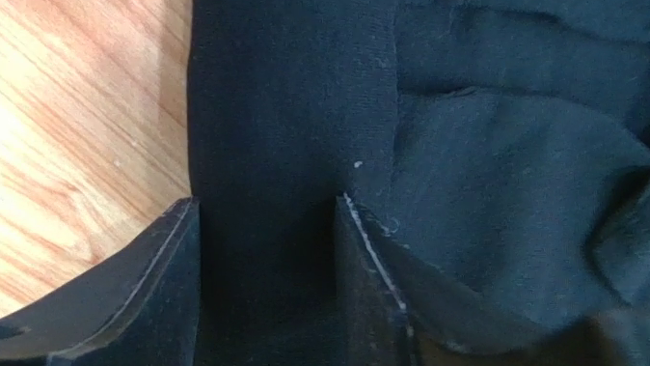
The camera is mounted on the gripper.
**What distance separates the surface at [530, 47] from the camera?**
Looks like 19.4 centimeters.

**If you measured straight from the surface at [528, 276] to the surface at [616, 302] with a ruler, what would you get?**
Roughly 4.6 centimeters in a straight line.

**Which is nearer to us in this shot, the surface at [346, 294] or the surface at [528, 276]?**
It looks like the surface at [346, 294] is nearer.

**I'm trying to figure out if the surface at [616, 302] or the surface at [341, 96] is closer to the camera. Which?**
Closer: the surface at [341, 96]

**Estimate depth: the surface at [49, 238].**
Estimated at 13.4 centimeters.

